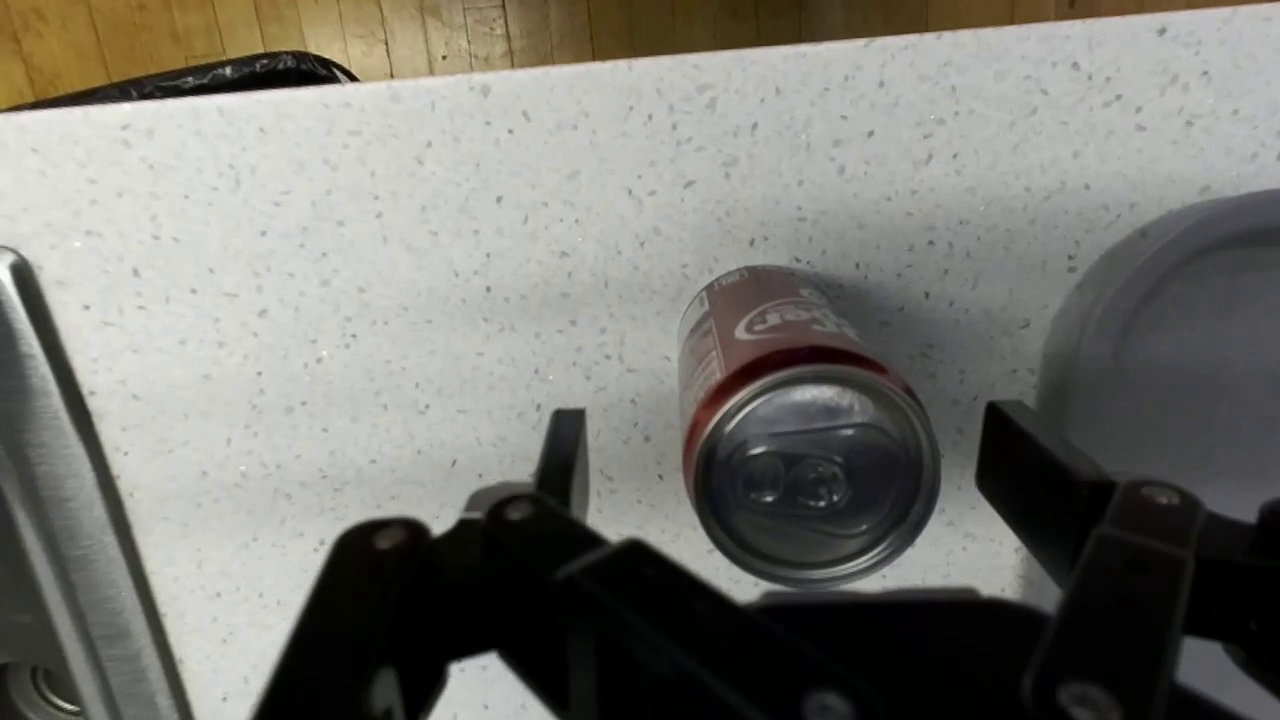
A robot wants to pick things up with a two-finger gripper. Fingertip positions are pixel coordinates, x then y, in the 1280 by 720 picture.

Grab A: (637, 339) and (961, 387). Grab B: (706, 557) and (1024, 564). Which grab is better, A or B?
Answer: A

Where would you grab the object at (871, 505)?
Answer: [[651, 479], [938, 365]]

